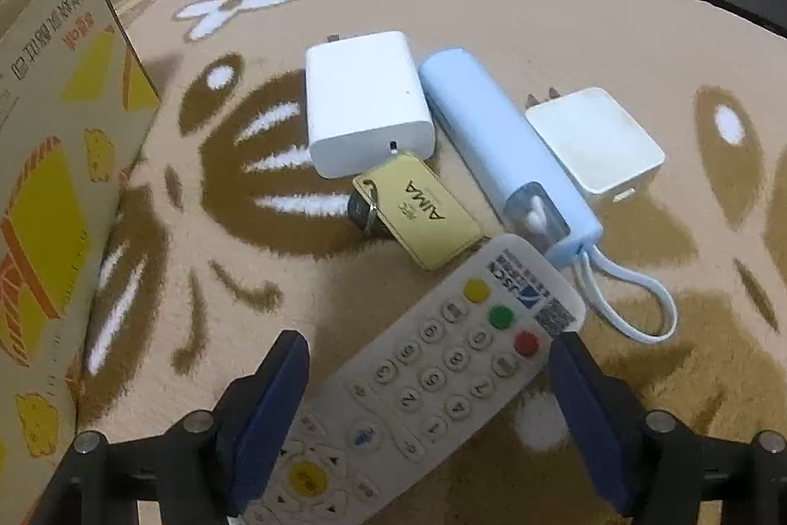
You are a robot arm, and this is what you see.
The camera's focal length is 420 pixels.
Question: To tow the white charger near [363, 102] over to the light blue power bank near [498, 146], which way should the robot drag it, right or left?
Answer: Right.

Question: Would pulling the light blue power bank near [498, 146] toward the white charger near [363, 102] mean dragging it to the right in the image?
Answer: No.

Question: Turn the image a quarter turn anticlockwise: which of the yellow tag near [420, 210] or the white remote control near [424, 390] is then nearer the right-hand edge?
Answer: The white remote control.

